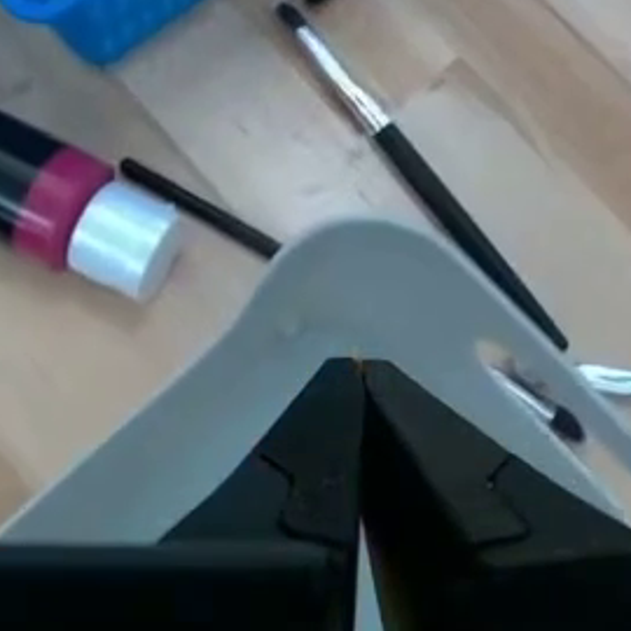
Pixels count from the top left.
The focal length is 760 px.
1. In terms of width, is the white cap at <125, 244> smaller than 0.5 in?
no
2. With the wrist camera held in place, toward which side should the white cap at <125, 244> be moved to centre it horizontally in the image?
right
